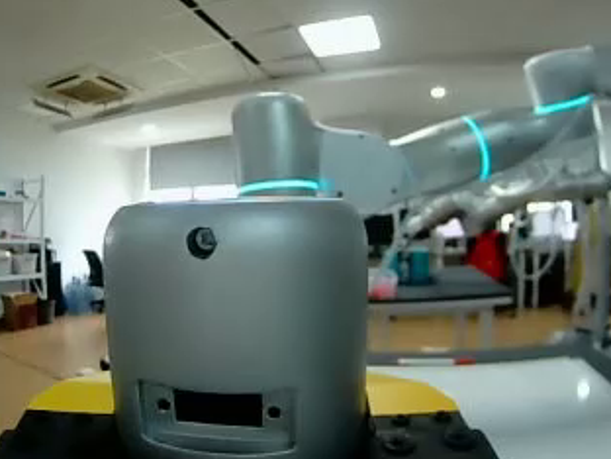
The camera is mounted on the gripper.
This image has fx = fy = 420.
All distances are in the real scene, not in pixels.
The vector from point x=89, y=203 to point x=416, y=6 has a length of 4.69 m.
The depth of point x=155, y=132 is 5.14 m.
Point x=416, y=6 sits 2.76 m from the camera.
In this image, the depth of point x=110, y=48 is roughly 2.97 m.
